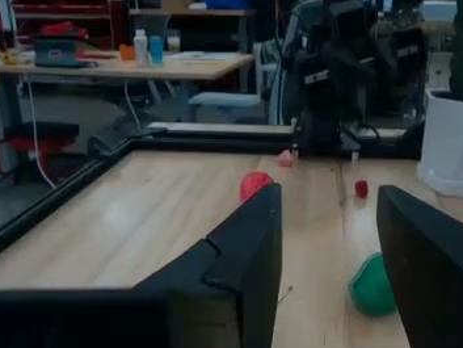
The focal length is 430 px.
In the gripper's forward direction, the gap from the tips to the green toy at x=371, y=293 measures 21.4 centimetres.
For the TCP to aim directly at the green toy at x=371, y=293, the required in-plane correction is 6.1 centimetres to the right and 21.0 centimetres down.
